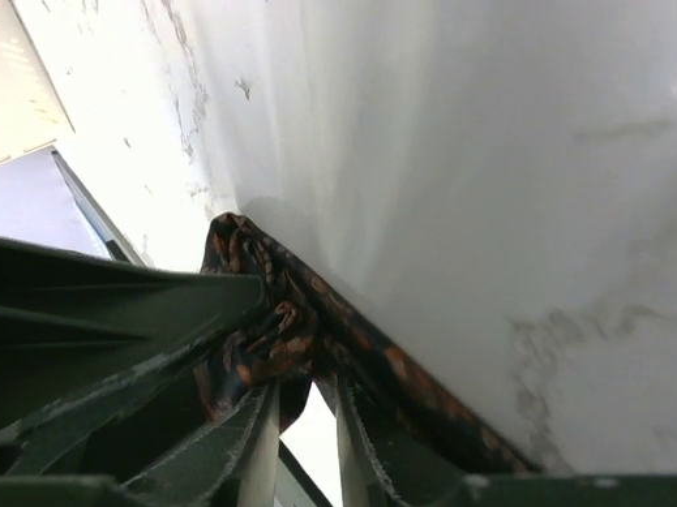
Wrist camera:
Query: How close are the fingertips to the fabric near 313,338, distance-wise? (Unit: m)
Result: Roughly 0.016 m.
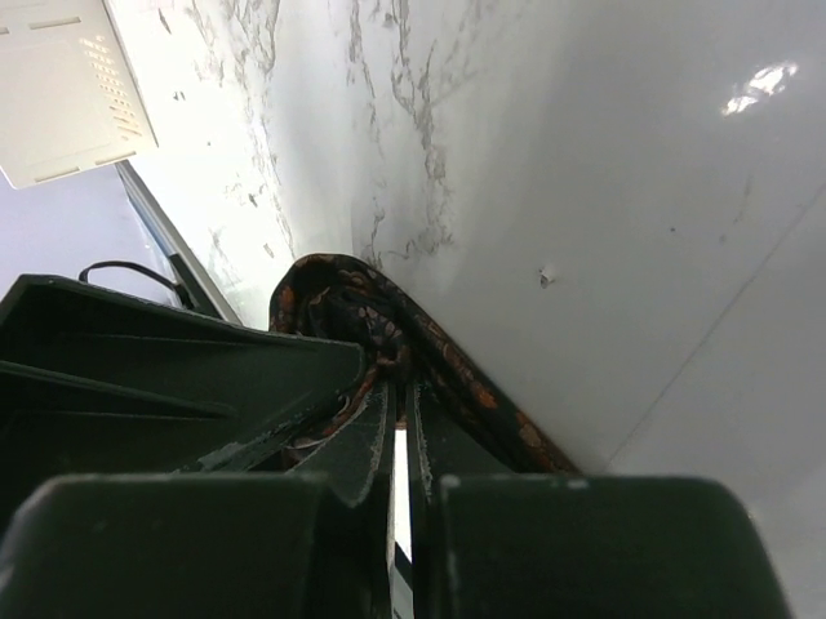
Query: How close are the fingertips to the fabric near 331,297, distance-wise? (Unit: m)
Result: Roughly 0.033 m.
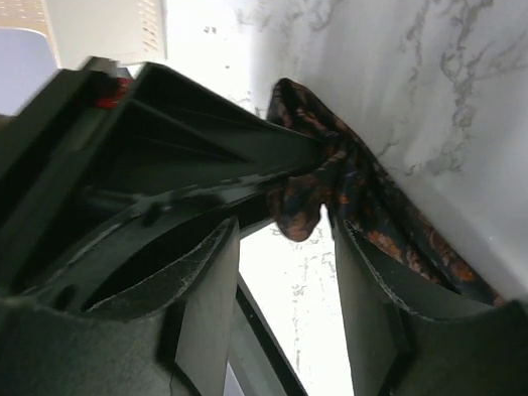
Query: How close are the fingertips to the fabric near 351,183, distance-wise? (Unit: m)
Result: Roughly 0.031 m.
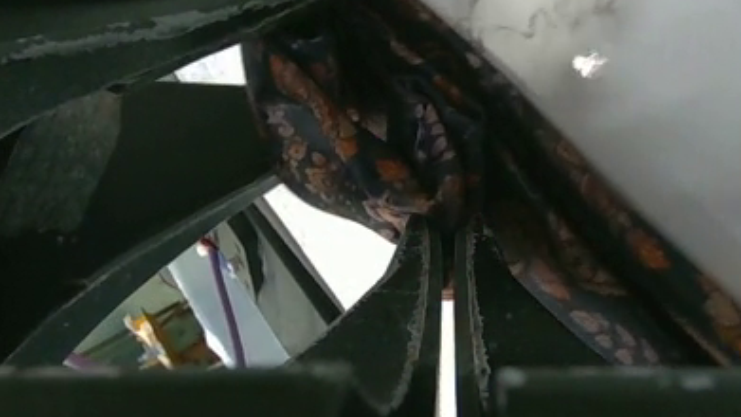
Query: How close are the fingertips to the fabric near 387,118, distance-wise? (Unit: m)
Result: Roughly 0.026 m.
